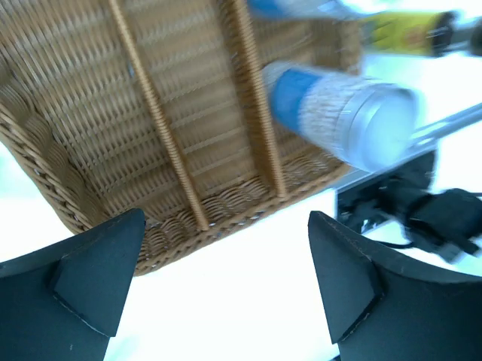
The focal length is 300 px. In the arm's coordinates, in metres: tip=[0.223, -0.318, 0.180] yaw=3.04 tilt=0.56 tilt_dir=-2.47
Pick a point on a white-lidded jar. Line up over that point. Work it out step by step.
White-lidded jar: pixel (358, 118)
Where the gripper would land: (172, 142)
Error right in the picture ≈ 0.094 m
Error up in the picture ≈ 0.036 m
Picture right, in the arm's axes = (cos(yaw), sin(yaw)) = (cos(3.04), sin(3.04)) = (-0.995, 0.101)
Picture up, in the arm's axes = (-sin(yaw), cos(yaw)) = (-0.101, -0.995)
Move = error right × picture right + error up × picture up = 0.094 × (-0.995, 0.101) + 0.036 × (-0.101, -0.995) = (-0.097, -0.026) m
Target = tip + move = (0.223, -0.318) + (-0.097, -0.026) = (0.126, -0.344) m
Length of the move = √((-0.097)² + (-0.026)²) = 0.100 m
Lined up already (within 0.02 m)? 0.100 ≥ 0.02, so no
